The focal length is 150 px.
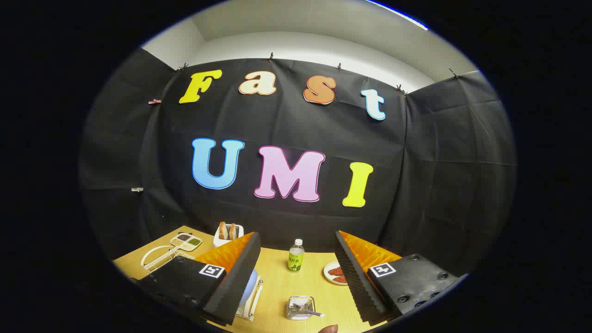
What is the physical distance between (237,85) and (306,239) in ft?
3.555

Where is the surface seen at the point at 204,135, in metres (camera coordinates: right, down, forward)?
(-0.517, -0.230, 0.674)

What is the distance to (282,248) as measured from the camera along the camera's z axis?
0.753 meters

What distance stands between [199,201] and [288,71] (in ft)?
3.312

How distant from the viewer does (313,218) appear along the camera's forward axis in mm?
767

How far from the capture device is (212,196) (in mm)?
697

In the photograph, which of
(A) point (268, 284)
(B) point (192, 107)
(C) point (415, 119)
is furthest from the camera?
(C) point (415, 119)

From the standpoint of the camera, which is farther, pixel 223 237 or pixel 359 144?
pixel 359 144

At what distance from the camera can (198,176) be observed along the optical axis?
68.0 cm

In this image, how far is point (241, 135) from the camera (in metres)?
0.703

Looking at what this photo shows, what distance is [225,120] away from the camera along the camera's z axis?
0.686m

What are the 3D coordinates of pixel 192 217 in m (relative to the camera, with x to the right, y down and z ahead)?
(-0.638, 0.306, 0.695)

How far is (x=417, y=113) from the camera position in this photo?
751 millimetres

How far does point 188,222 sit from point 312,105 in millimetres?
1075

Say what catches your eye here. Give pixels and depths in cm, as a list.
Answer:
- bottle [296, 255]: 48.3 cm

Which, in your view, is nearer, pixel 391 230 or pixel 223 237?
pixel 223 237

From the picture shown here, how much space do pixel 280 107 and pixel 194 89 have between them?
62.7 cm

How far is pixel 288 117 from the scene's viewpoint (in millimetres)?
727
